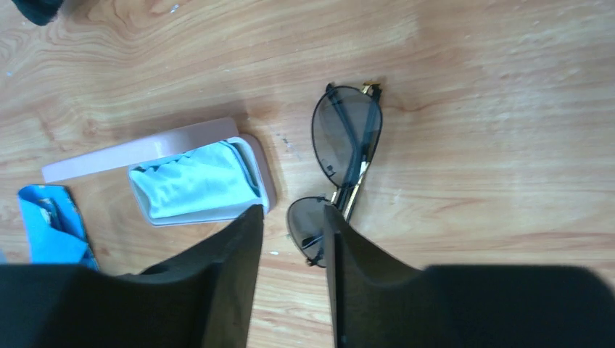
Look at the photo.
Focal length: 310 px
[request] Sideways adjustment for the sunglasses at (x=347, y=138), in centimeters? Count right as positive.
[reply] 3.5
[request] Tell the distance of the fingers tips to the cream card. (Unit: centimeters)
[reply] No cream card visible.
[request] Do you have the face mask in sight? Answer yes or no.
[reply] No.
